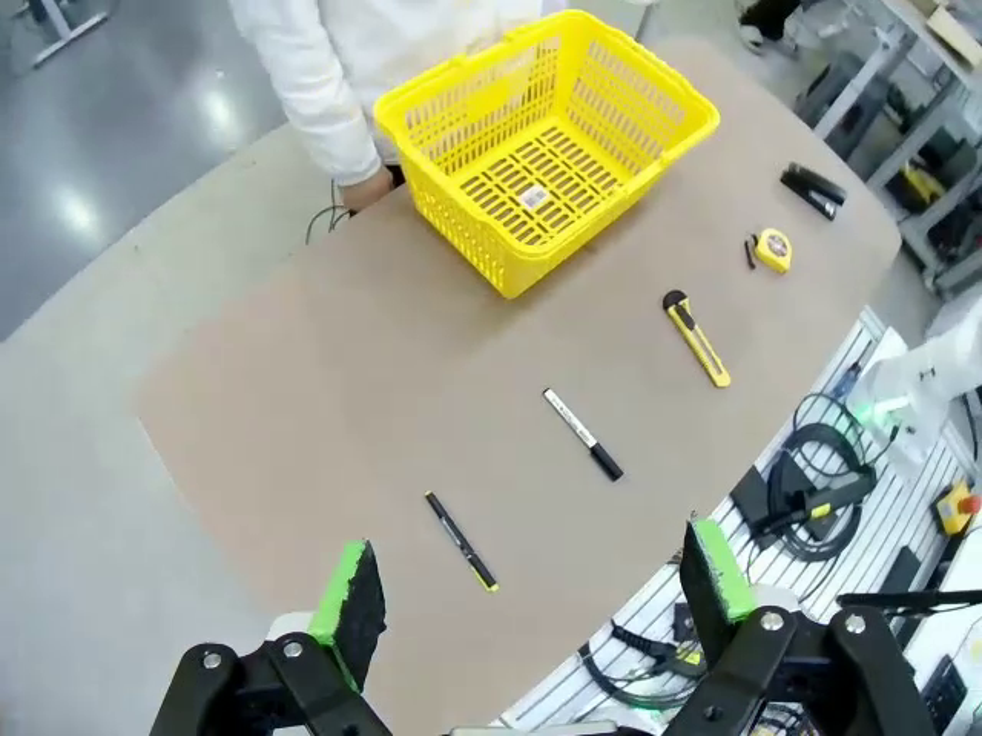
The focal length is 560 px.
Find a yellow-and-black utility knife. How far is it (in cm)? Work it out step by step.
Pixel: (677, 302)
Endpoints: (669, 291), (721, 387)
Apparent size = √((721 − 669)² + (387 − 291)²) = 109 px
Real size ≈ 14.5 cm
Depth = focal length × real size / apparent size = 560 × 14.5 / 109 = 74.5 cm
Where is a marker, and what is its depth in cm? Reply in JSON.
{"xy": [605, 460], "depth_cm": 64.1}
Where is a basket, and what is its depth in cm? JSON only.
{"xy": [530, 138], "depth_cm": 77.1}
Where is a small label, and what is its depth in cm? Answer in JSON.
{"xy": [533, 195], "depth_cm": 73.7}
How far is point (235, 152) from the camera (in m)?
1.79
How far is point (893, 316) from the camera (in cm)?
184.6
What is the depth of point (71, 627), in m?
1.23
